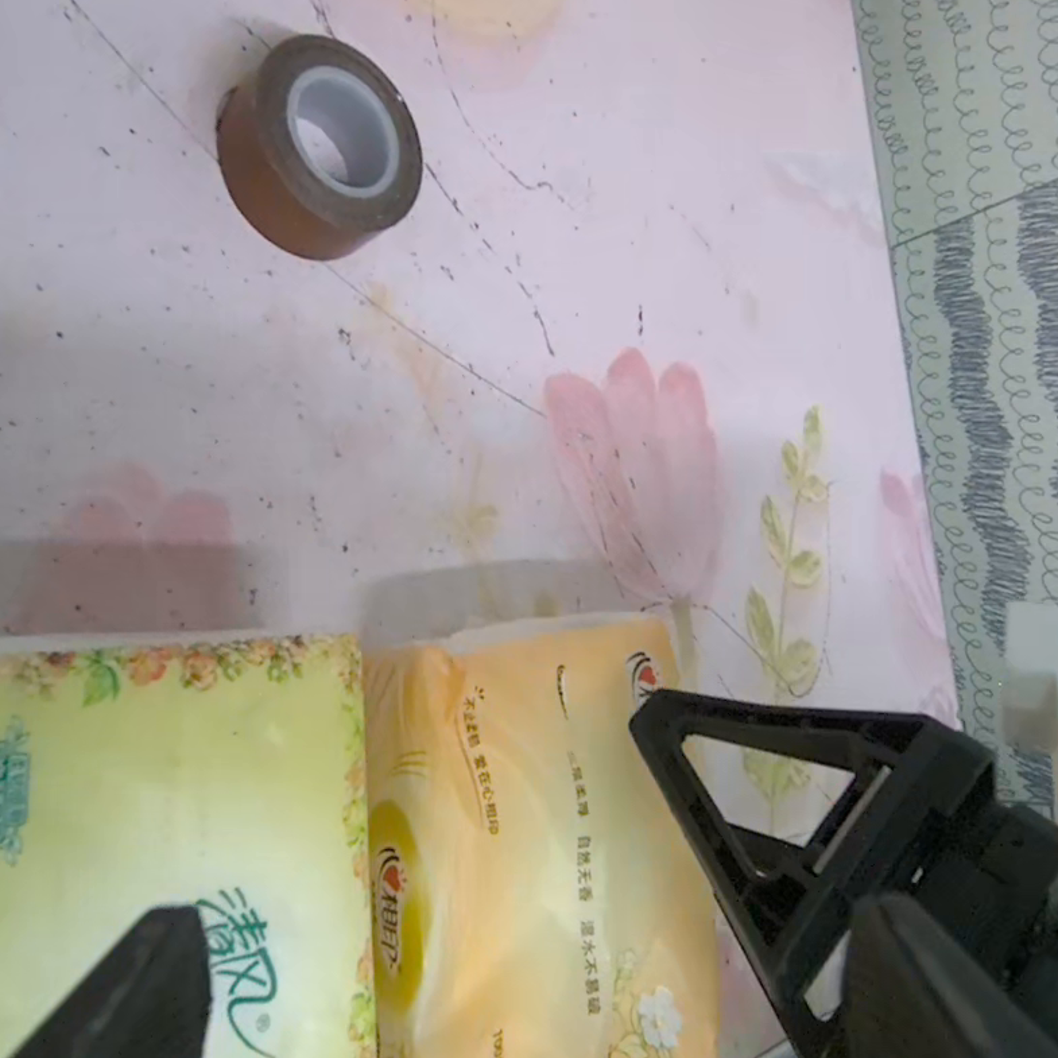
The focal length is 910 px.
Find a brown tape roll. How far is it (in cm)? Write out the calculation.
Location: (316, 116)
Edge pixels: (235, 201), (398, 93)
Apparent size = √((398 − 235)² + (201 − 93)²) = 196 px
Actual size ≈ 6.0 cm
Depth = focal length × actual size ÷ apparent size = 910 × 6.0 ÷ 196 = 27.9 cm
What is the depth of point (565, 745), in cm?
24.9
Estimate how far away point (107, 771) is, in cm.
17.1
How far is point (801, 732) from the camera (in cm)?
22.8
